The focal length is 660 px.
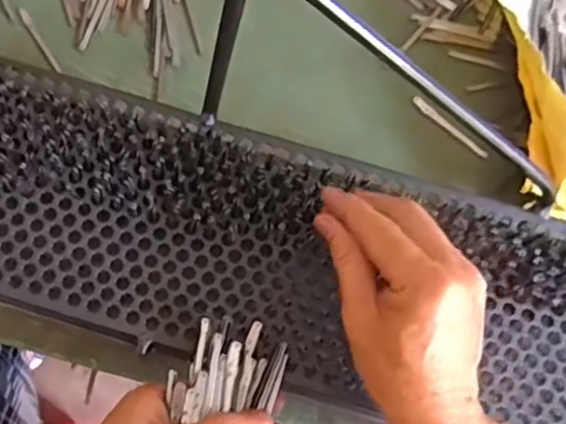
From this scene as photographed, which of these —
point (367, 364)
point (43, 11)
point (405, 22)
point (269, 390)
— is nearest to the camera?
point (367, 364)

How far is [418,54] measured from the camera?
0.530 m

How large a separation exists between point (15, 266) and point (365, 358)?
0.201 m

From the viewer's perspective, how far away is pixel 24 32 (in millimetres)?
478

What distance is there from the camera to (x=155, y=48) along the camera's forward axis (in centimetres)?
49.4

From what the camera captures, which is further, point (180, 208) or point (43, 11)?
point (43, 11)

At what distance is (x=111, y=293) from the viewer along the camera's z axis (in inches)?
14.56

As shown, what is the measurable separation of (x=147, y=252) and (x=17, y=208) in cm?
8.2

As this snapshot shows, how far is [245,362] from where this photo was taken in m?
0.366

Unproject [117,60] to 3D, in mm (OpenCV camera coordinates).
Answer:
(-126, -114, 486)

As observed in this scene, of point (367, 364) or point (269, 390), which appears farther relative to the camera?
point (269, 390)

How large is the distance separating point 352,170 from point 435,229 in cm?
9.4

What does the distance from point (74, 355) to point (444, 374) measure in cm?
23.6

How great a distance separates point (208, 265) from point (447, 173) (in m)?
0.210

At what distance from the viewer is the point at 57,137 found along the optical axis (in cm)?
38.3

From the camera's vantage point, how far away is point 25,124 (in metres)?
0.382

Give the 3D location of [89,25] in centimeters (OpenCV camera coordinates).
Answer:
(-14.8, -14.2, 49.0)

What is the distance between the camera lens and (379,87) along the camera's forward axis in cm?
53.1

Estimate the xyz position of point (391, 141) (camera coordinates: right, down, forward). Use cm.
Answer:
(7.8, -5.2, 50.9)

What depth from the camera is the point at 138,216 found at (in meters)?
0.387

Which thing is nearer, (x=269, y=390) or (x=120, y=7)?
(x=269, y=390)

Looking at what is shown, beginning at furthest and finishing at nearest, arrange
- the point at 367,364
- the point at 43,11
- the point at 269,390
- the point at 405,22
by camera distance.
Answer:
the point at 405,22
the point at 43,11
the point at 269,390
the point at 367,364

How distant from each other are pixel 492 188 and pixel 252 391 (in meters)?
0.252
